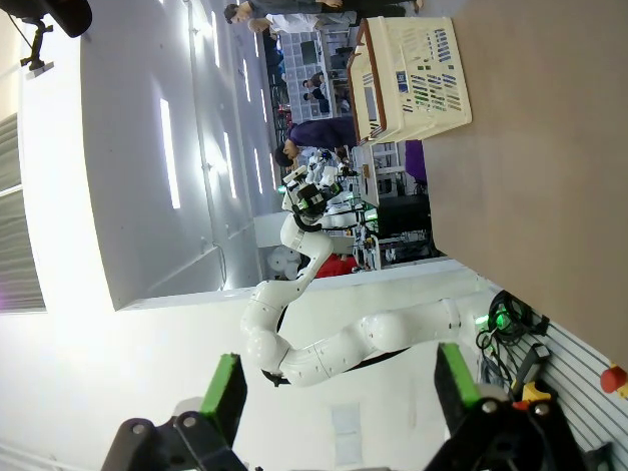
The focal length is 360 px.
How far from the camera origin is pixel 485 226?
73.1 centimetres

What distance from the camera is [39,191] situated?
1.886m

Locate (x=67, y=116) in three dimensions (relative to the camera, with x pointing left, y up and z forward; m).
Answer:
(1.550, 0.755, 1.813)

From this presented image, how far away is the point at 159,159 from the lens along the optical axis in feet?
9.629

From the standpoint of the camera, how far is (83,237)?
1.926 metres

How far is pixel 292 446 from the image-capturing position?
2.100 metres

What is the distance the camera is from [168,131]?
3166mm

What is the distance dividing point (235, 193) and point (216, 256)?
1381 millimetres

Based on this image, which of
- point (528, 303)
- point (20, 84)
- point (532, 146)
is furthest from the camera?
point (20, 84)

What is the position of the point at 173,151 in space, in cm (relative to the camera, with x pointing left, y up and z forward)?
(136.0, 81.6, 325.8)

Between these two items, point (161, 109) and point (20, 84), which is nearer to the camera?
point (20, 84)

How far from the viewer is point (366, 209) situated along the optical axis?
322.4 cm

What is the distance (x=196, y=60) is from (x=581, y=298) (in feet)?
15.114

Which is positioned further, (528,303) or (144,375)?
(144,375)

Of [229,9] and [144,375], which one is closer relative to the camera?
[144,375]

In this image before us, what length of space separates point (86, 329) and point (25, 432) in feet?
5.787

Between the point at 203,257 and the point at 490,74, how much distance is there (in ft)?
11.652

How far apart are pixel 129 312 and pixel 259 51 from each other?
610.5 cm

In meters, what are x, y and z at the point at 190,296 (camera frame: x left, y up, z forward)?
(0.787, -0.386, 2.188)

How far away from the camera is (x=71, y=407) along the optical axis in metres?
2.145

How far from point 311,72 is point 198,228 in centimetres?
422.1

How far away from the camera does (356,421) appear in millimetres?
2054

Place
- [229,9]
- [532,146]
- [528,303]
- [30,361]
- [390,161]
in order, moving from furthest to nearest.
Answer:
[390,161] → [229,9] → [30,361] → [528,303] → [532,146]
